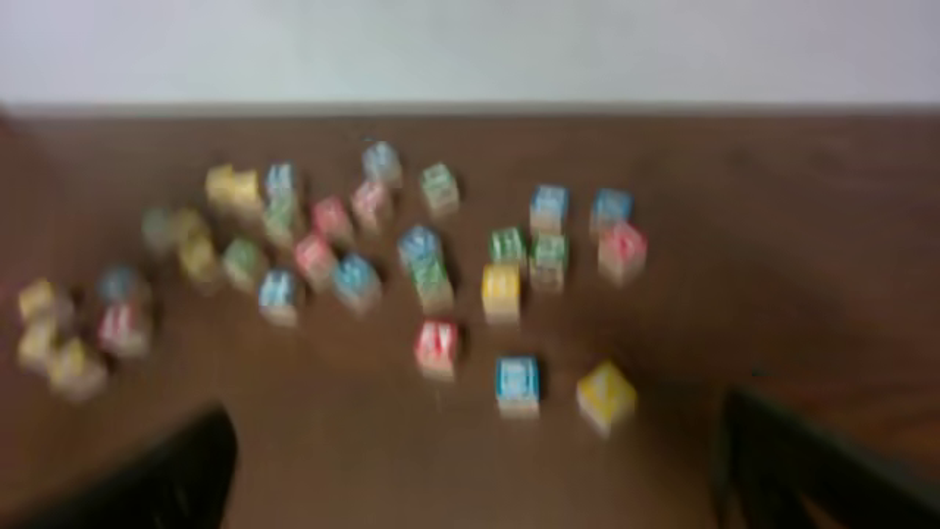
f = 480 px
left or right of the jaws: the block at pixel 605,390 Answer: Easy: right.
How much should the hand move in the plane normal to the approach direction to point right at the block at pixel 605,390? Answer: Go 9.8 centimeters right and 15.0 centimeters down.
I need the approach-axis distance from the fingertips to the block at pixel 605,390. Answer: 19.8 centimeters.
